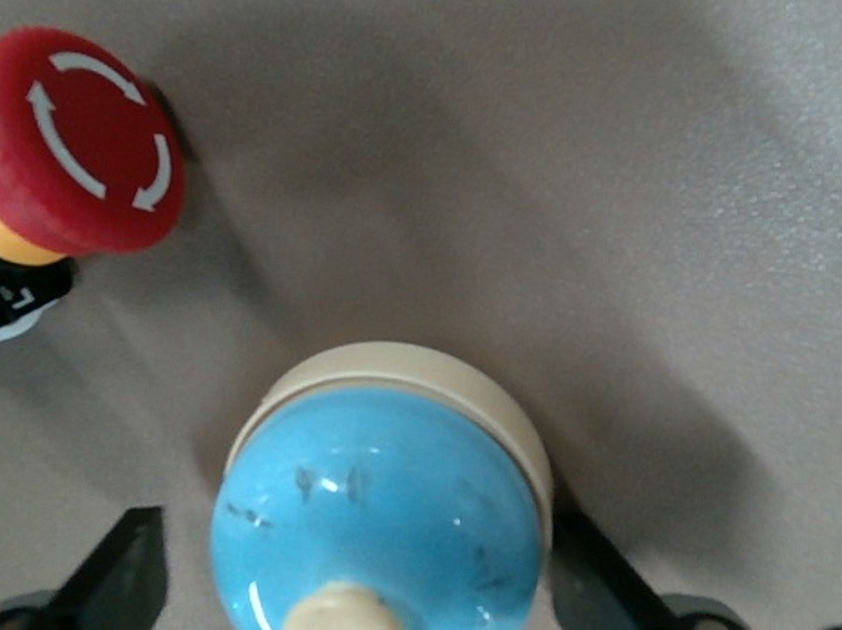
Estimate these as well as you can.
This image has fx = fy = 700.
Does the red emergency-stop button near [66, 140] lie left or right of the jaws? left
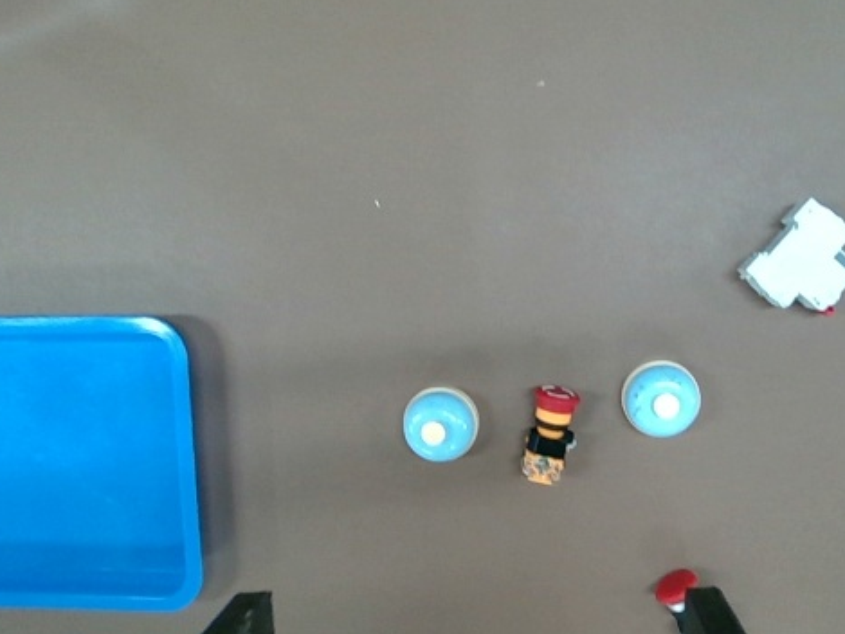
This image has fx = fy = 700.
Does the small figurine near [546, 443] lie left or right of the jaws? right
